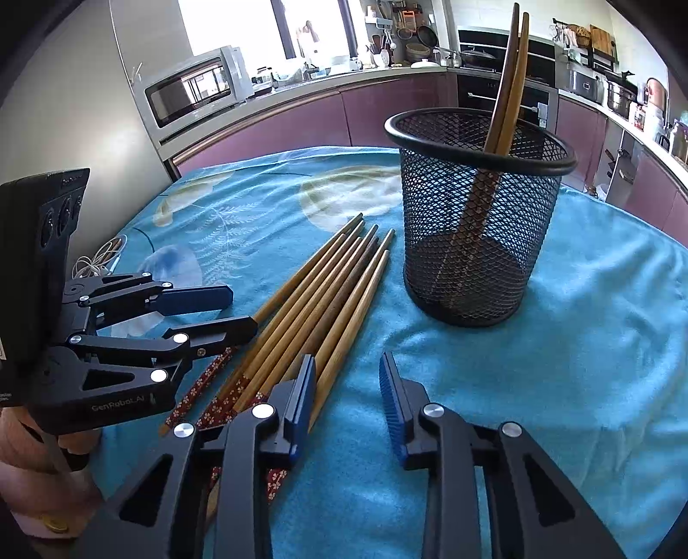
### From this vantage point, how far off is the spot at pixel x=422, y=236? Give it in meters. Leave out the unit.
0.118

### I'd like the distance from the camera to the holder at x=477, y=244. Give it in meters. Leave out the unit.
0.098

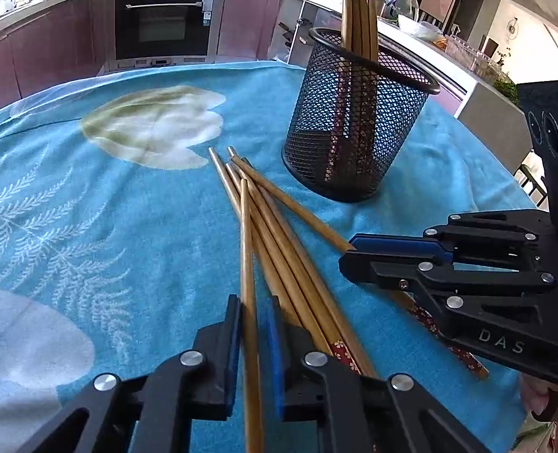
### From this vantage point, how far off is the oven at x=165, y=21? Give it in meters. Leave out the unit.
1.600

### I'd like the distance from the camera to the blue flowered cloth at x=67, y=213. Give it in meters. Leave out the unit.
0.133

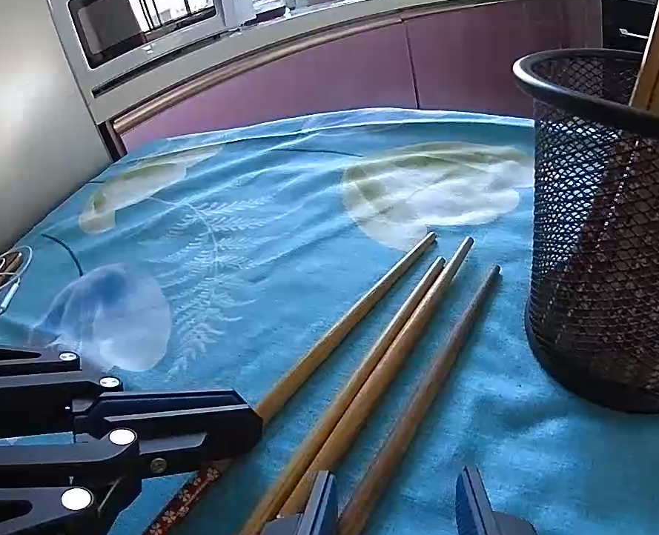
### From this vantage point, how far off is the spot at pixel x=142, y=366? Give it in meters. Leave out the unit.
0.203

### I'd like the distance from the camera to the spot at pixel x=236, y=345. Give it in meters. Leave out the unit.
0.196

